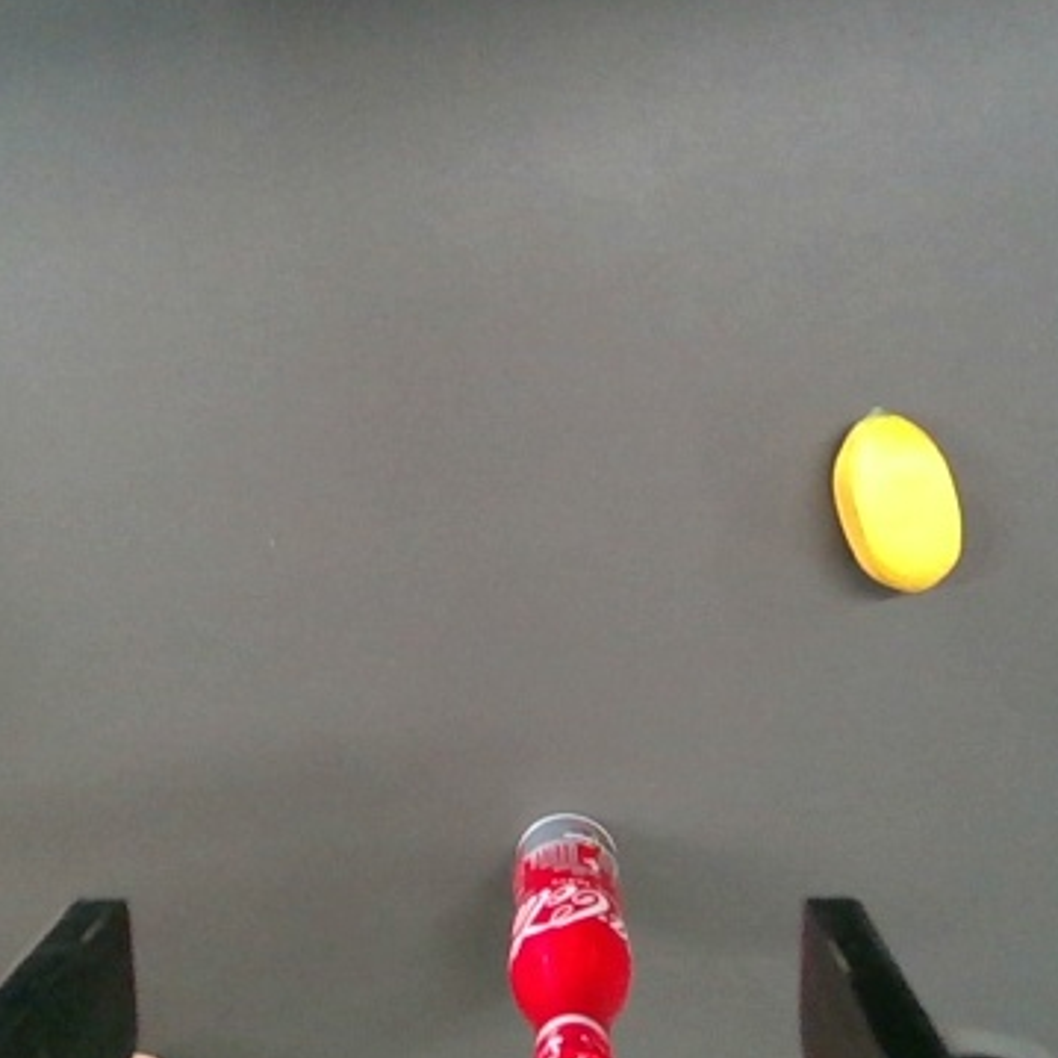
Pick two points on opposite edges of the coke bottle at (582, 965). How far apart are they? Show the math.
Physical span: about 5.1 cm
Edge pixels: (508, 965), (632, 965)
Span in the image = 632 - 508 = 124 px
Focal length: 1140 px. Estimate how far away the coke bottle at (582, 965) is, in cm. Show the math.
Distance = focal length * physical span / span in the image = 1140 * 5.1 / 124 = 46.9 cm
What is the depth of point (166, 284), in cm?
54.9
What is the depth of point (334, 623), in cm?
56.8
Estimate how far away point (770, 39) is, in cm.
53.8
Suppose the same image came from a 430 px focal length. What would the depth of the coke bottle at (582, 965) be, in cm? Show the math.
Distance = focal length * physical span / span in the image = 430 * 5.1 / 124 = 17.7 cm
